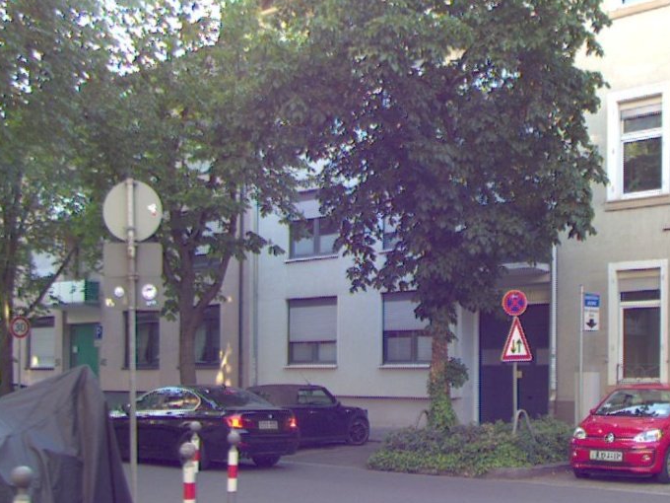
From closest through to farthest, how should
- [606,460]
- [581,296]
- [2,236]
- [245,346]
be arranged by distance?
[606,460] → [581,296] → [2,236] → [245,346]

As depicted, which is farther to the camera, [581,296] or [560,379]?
[560,379]

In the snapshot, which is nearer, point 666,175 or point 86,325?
point 666,175

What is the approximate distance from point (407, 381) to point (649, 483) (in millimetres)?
11917

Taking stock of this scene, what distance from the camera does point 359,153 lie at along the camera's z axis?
16555 millimetres

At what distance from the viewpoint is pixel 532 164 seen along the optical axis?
636 inches

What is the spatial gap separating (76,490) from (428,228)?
1156cm

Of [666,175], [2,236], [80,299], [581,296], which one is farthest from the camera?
[80,299]

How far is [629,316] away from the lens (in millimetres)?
24559

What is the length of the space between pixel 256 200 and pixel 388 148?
904 centimetres

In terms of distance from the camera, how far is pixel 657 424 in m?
14.4

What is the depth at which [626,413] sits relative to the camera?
48.2 ft

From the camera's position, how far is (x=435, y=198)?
628 inches

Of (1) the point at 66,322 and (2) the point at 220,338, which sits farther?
(1) the point at 66,322

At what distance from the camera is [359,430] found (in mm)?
22325

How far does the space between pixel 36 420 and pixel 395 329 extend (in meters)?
22.1

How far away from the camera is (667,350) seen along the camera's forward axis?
20344mm

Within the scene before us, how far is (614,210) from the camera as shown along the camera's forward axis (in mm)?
21584

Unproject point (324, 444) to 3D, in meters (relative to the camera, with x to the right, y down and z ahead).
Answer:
(-0.22, 3.91, 20.29)

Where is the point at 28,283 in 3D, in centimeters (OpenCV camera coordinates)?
(-1012, 106, 3284)

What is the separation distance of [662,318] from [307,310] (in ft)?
35.7

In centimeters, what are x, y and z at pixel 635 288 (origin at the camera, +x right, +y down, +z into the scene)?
(784, 91, 2495)

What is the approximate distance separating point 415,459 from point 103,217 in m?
8.16
